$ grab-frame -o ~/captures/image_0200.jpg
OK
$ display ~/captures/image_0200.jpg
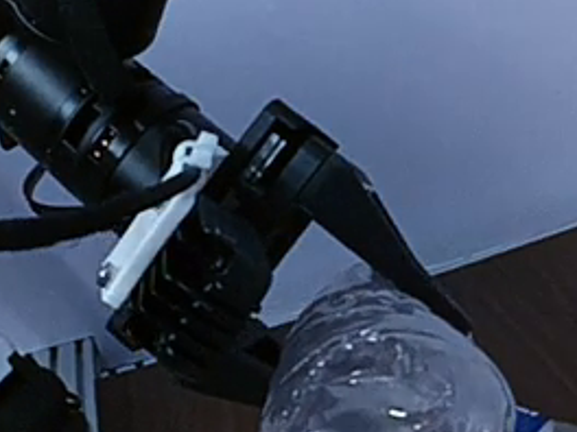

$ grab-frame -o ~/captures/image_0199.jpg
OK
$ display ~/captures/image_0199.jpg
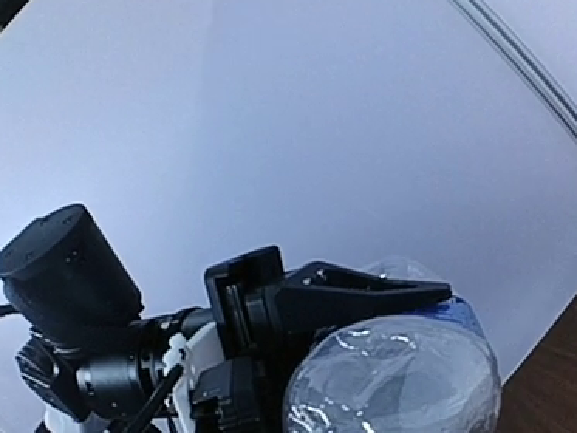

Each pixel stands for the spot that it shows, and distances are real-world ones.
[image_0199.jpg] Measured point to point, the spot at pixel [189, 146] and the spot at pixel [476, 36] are 475 mm apart.
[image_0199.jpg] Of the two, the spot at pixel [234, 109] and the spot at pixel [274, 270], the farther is the spot at pixel [234, 109].
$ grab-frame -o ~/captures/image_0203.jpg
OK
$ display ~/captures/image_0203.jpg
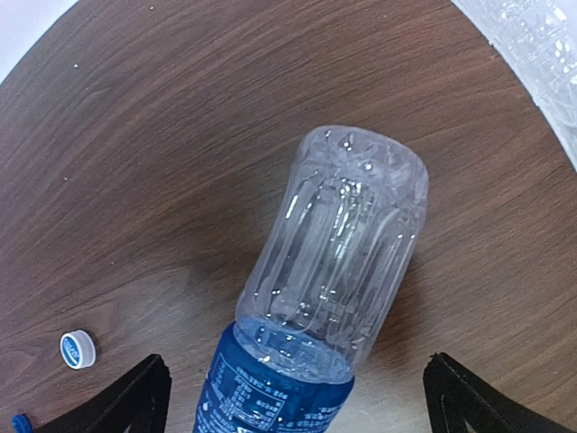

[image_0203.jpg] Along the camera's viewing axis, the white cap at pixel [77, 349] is 175 mm out.
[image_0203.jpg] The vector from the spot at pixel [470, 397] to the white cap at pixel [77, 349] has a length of 244 mm.
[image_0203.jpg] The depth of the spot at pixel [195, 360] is 171 mm.
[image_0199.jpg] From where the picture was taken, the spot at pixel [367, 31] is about 756 mm away.
